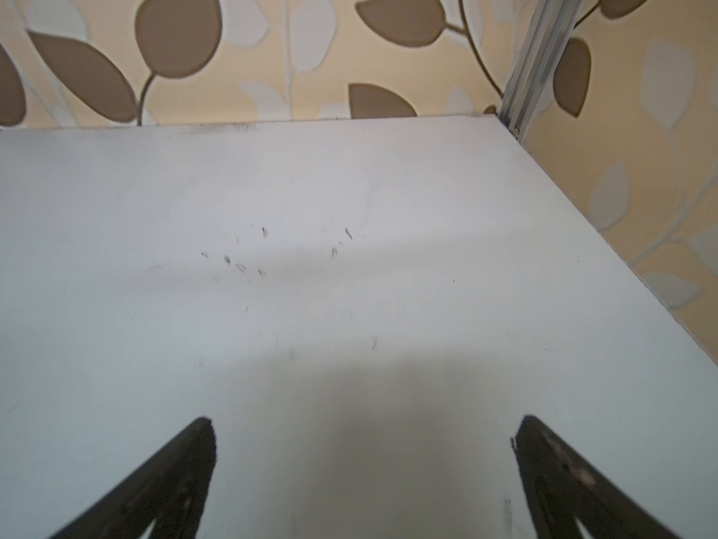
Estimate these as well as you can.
Q1. Compute the depth difference, the spot at pixel (601, 280) minus the spot at pixel (203, 308). Round it.
A1. Roughly 5 cm

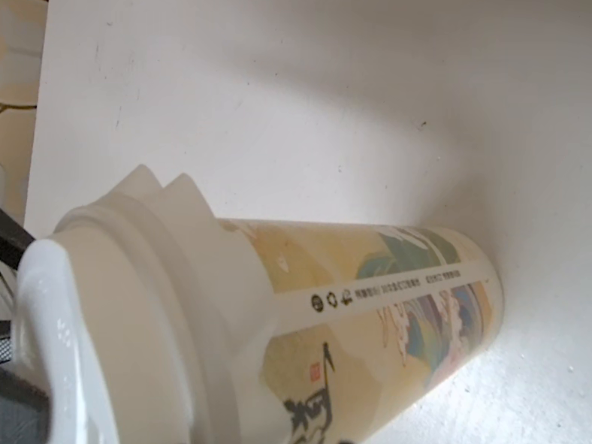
Q2. Compute the depth difference, the spot at pixel (394, 371) minus the spot at pixel (189, 294). Round it.
A2. Roughly 5 cm

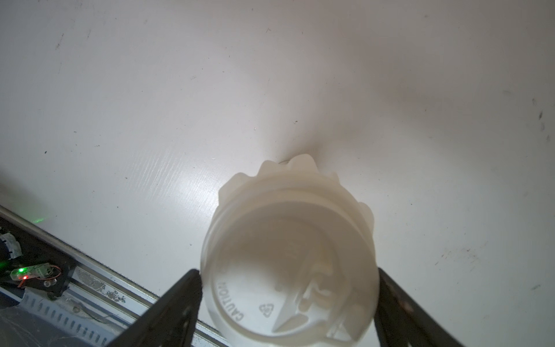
Q3. Compute the depth difference, the spot at pixel (63, 240) minus the spot at pixel (479, 63). Round it.
A3. Roughly 4 cm

